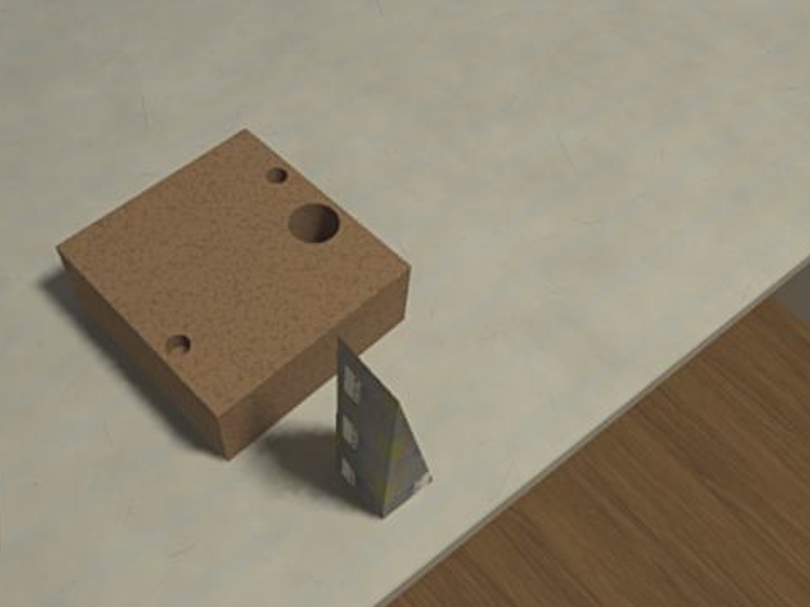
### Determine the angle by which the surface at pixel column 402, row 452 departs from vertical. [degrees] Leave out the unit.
0

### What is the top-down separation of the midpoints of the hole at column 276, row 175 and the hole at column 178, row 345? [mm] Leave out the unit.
155

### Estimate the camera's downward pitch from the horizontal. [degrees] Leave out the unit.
56

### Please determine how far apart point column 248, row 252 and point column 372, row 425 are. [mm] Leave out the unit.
176

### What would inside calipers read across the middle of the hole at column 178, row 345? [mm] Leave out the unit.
16

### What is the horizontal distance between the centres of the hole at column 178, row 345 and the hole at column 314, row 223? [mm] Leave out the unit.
131

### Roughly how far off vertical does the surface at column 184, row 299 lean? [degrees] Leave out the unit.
90

